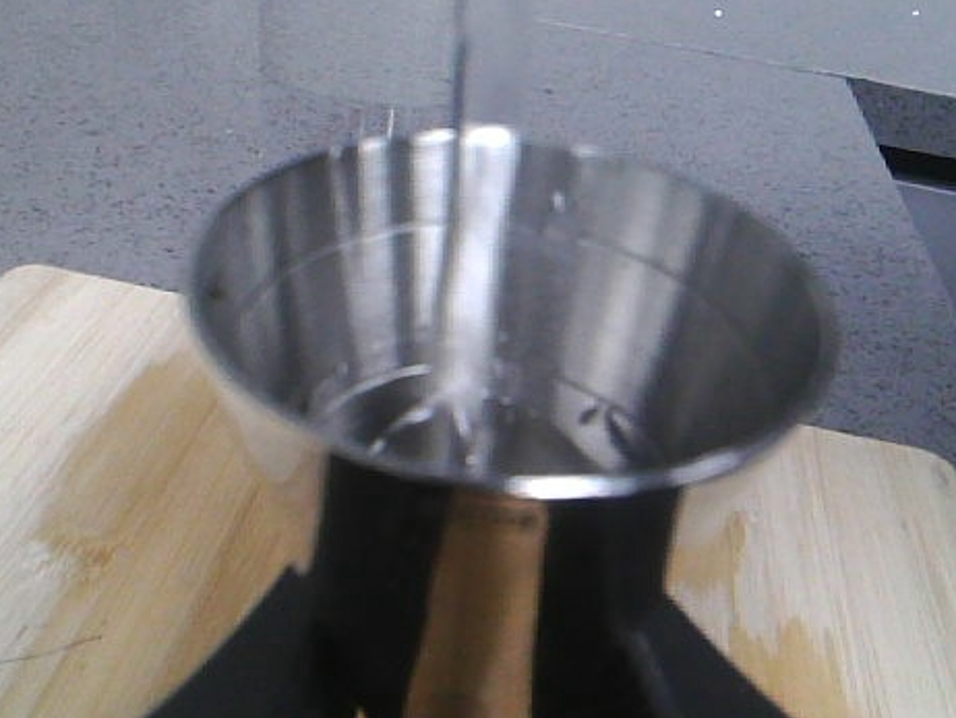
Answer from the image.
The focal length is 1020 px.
- fingertip move to the jigger: Right by 0.1 inches, up by 1.3 inches, back by 0.2 inches
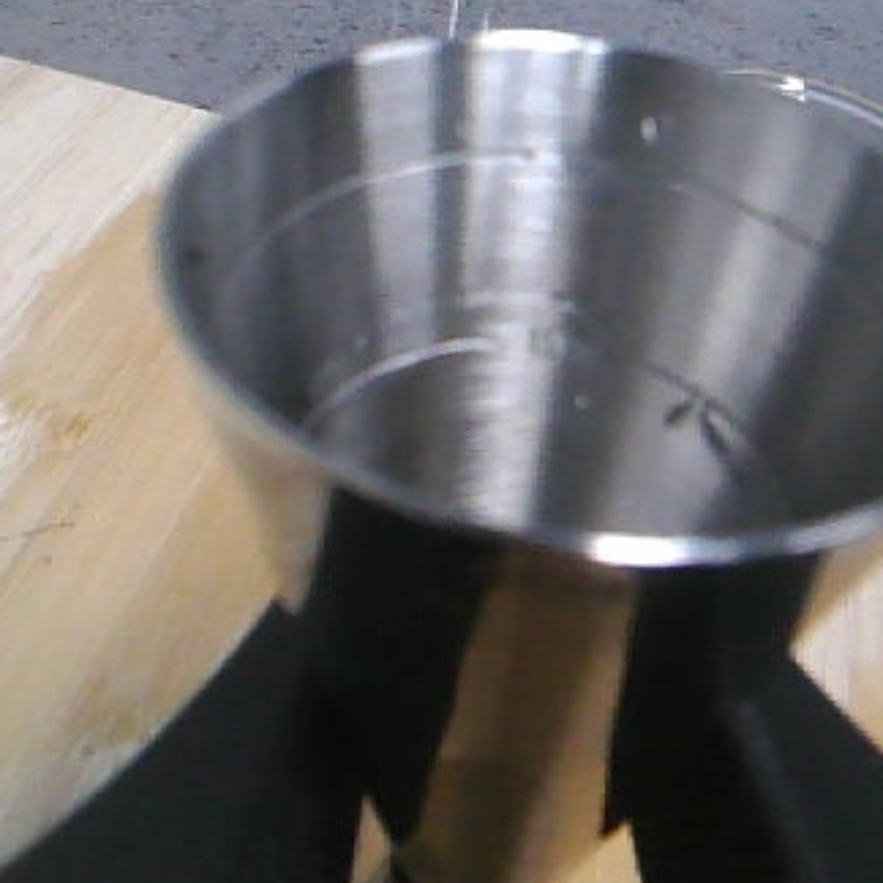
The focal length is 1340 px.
- fingertip move to the jigger: Right by 0.2 inches, up by 1.2 inches, back by 0.2 inches
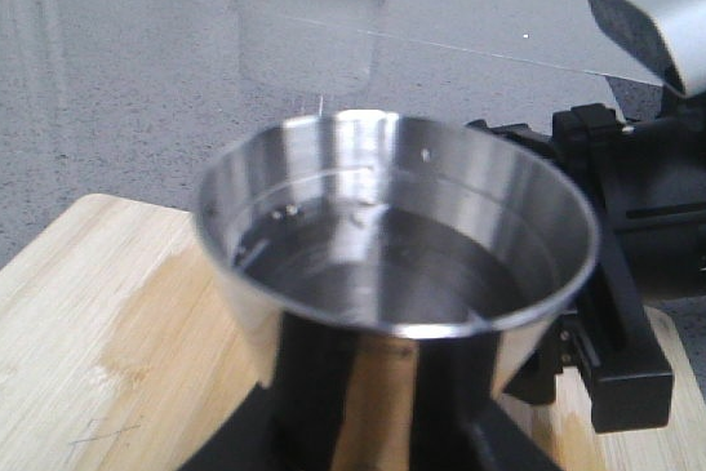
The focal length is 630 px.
- fingertip move to the jigger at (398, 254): Right by 0.2 inches, up by 1.2 inches, back by 0.3 inches
